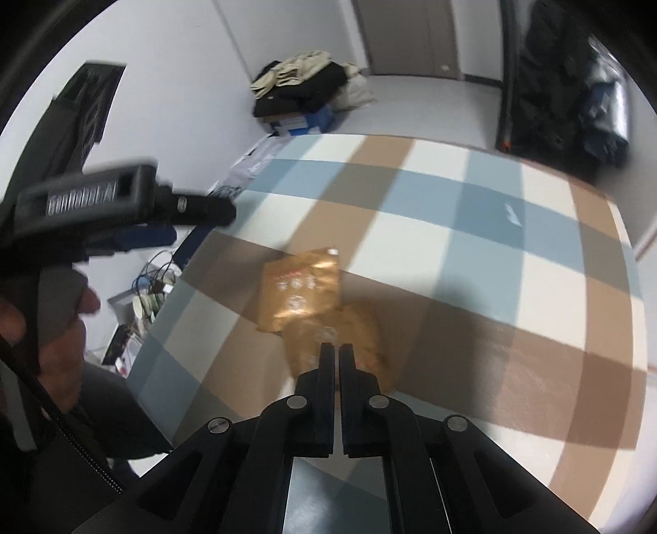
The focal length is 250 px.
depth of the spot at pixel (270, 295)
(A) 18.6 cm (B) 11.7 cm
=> (A)
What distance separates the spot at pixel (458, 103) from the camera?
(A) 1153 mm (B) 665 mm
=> (A)
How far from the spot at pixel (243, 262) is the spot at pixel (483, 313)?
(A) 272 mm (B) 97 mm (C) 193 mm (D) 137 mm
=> (C)
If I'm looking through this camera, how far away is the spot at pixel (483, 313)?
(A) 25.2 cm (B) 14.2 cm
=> (B)
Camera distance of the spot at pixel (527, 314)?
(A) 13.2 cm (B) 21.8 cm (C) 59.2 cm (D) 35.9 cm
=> (A)
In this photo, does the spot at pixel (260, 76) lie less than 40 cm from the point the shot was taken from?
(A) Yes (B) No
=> (B)
